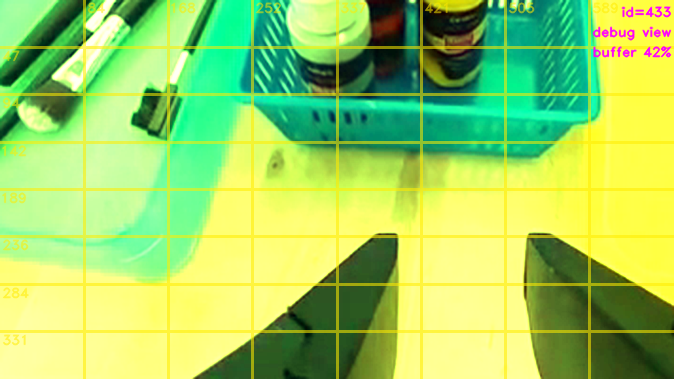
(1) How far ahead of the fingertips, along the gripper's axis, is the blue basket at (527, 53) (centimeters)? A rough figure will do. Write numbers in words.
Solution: Twenty-three centimetres
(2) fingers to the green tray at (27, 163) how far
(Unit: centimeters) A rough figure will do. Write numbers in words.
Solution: Twenty-eight centimetres
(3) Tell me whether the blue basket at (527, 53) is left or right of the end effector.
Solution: Right
